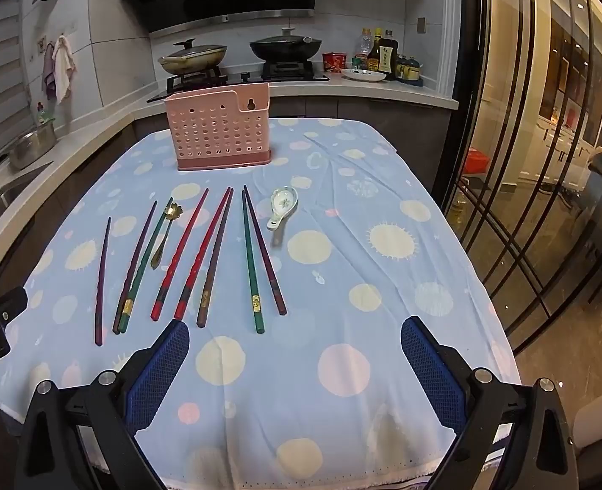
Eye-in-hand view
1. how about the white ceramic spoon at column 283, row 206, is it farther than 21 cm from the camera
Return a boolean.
True
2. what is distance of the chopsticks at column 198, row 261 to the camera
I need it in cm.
28.7 cm
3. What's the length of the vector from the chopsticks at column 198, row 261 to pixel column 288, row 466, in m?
0.232 m
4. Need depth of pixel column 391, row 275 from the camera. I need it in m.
0.279 m
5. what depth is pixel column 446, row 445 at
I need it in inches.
5.6 in
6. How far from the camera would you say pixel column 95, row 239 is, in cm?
31.8 cm
